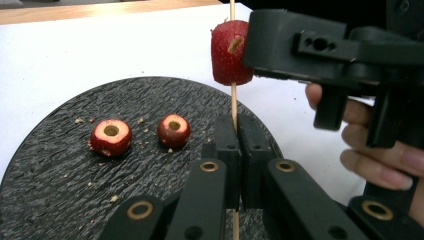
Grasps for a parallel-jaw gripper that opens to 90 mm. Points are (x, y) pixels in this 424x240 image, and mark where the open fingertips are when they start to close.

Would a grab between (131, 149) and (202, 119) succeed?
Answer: No

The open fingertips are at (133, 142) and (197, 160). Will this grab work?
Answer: No

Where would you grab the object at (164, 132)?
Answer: [[145, 129], [199, 138]]

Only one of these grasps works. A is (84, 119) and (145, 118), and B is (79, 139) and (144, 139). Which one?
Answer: B

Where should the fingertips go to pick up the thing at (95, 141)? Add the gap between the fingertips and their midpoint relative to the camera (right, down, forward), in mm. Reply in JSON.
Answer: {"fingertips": [[75, 149], [145, 135]], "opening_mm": 54, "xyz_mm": [-83, 18, 181]}

